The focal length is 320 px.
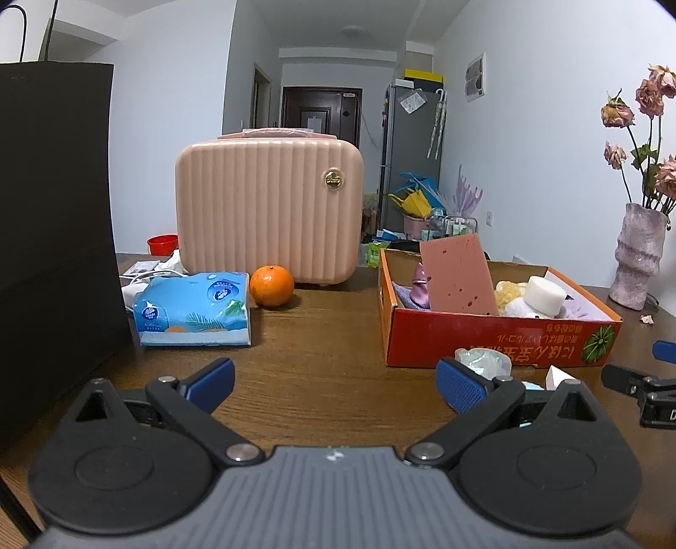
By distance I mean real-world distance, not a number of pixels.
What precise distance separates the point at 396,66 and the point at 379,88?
1.543 feet

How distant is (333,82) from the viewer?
4.033 metres

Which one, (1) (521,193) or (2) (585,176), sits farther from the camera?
(1) (521,193)

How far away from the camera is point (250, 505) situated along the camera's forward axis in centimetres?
4.3

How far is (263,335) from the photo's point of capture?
374 mm

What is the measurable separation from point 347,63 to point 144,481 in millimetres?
5064

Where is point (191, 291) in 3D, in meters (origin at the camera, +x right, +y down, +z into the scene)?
(-0.168, 0.010, 0.339)

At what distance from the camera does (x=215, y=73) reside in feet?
6.991

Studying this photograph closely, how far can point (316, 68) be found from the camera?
392.8 cm

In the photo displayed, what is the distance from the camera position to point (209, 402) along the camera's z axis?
0.361ft

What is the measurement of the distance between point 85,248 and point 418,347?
36.2 centimetres

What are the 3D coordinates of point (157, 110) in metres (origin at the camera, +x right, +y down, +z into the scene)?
(-1.624, -1.567, 2.220)

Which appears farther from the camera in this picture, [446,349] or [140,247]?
[140,247]

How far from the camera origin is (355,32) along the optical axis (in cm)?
303.0

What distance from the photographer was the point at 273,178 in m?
0.447

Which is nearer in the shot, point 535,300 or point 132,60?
point 535,300

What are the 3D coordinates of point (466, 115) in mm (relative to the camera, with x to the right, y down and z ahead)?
(1035, -1339, 2121)

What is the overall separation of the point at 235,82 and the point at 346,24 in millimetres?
1640

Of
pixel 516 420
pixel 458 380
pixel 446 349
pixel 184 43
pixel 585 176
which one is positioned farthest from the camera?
pixel 184 43

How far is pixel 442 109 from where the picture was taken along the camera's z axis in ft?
8.552

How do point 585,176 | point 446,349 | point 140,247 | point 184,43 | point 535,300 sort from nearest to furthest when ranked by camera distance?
point 446,349 → point 535,300 → point 585,176 → point 184,43 → point 140,247

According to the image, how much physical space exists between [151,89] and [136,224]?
1.321 metres

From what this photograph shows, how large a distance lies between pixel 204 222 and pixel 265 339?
23.0 centimetres
